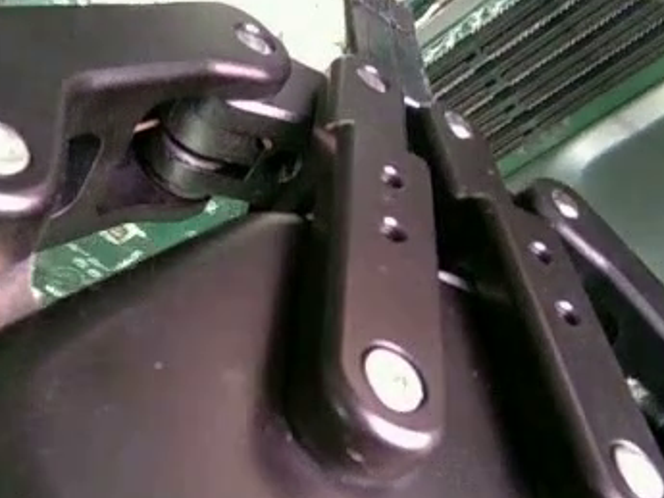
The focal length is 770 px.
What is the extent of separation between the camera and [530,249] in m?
0.093

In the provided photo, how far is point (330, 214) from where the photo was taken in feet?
0.265

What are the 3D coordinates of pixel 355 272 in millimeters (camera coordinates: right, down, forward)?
(2, 2, 72)

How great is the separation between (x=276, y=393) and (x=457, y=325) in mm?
28

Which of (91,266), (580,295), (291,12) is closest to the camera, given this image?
(580,295)

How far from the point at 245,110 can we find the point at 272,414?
53 millimetres

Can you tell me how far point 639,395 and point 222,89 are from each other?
0.067 metres

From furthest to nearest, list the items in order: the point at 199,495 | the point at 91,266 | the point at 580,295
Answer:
1. the point at 91,266
2. the point at 580,295
3. the point at 199,495

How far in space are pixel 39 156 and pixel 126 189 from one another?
0.113 ft

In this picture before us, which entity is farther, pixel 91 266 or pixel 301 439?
pixel 91 266

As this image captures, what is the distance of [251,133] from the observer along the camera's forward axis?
4.18 inches

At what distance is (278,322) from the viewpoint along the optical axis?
7.1cm

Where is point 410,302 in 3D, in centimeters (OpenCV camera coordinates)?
(0.7, 0.5, 7.3)

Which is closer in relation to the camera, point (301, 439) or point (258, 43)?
point (301, 439)

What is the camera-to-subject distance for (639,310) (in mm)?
103

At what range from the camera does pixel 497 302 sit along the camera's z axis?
0.088 metres

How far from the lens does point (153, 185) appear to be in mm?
106

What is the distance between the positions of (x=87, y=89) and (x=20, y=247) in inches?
0.84

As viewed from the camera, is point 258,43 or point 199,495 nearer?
point 199,495

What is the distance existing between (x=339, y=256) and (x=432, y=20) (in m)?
0.145

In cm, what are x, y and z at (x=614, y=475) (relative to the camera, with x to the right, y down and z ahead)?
(2.4, 1.9, 6.6)

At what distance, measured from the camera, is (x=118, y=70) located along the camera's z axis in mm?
86

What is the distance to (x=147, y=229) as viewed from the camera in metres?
0.240
